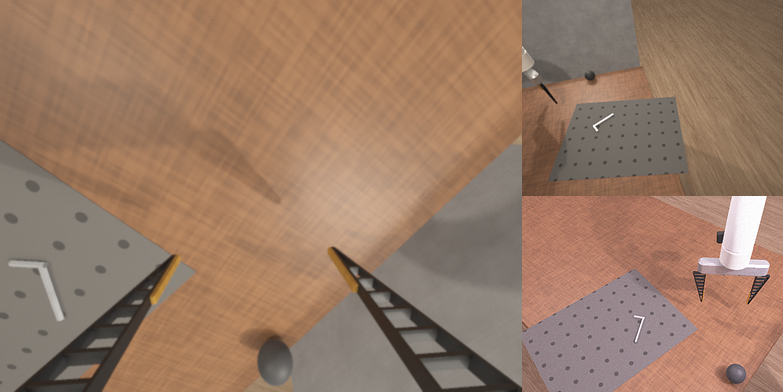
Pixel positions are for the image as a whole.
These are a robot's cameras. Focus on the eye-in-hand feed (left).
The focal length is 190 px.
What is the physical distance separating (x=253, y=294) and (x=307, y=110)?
0.197 metres

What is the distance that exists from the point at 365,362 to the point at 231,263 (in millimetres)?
383

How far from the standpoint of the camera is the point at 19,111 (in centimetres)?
14.2

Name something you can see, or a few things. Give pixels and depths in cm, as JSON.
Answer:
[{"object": "ball", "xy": [275, 362], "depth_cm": 21.4}, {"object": "hex key", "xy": [46, 282], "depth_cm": 19.1}]

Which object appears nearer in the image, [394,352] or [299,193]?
[299,193]

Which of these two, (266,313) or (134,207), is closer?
(134,207)

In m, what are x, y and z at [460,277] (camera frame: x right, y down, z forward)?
(0.333, 0.135, 0.323)

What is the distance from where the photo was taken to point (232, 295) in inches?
8.60

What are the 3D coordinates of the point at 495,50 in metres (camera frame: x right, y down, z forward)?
(0.174, -0.108, 0.143)

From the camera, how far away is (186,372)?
26.5 cm

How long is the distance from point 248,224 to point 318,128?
0.105 metres

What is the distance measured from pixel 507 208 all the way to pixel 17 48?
2.000 feet

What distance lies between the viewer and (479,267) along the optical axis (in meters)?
0.310

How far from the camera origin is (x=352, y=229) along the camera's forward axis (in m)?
0.195

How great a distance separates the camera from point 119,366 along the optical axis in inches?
9.96

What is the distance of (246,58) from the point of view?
0.450 feet

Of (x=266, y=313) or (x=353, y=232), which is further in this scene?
(x=266, y=313)

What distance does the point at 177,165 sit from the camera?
162 mm
